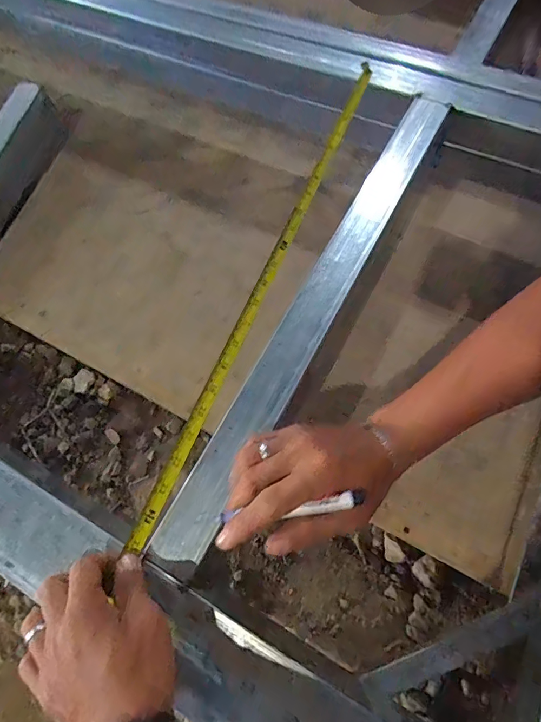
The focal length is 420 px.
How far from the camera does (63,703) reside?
273 mm

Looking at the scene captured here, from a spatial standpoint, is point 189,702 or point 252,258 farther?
point 252,258

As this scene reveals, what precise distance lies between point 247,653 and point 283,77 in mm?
726

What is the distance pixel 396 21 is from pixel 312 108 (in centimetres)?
53.7

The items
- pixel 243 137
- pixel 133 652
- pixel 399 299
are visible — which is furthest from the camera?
pixel 243 137

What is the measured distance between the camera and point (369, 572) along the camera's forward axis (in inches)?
21.24

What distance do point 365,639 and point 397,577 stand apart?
8.2 cm

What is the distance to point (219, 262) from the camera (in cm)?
66.3

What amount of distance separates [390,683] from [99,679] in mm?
283

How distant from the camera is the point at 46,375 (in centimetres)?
65.4

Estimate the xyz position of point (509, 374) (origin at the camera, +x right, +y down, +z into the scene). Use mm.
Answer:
(191, 11, 331)

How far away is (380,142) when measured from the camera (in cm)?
63.1

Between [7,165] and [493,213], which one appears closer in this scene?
[493,213]

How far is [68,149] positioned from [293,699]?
0.936 meters

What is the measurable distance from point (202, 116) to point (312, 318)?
23.88 inches

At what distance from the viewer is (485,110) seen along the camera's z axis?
54.4 cm

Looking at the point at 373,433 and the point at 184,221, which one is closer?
the point at 373,433

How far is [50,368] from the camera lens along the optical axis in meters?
0.655

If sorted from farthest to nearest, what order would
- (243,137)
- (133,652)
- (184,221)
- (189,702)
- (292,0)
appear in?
1. (292,0)
2. (243,137)
3. (184,221)
4. (189,702)
5. (133,652)

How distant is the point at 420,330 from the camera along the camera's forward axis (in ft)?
2.053

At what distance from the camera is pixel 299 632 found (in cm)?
51.4

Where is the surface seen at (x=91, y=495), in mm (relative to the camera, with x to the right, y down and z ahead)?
(-253, 189, 585)

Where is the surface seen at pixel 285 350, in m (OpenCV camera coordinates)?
(0.016, -0.011, 0.437)
